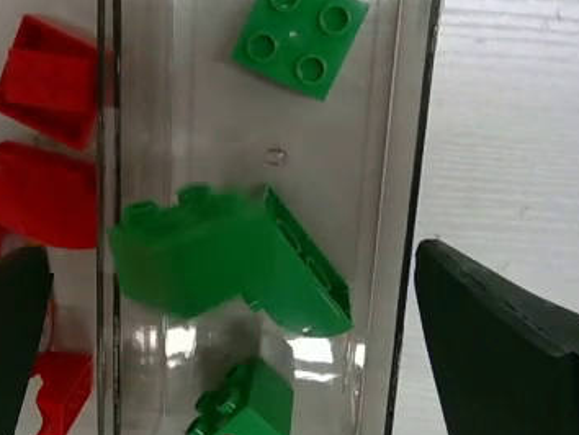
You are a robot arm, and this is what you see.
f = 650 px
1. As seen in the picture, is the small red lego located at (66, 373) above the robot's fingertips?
no
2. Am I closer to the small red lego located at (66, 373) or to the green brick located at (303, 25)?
green brick
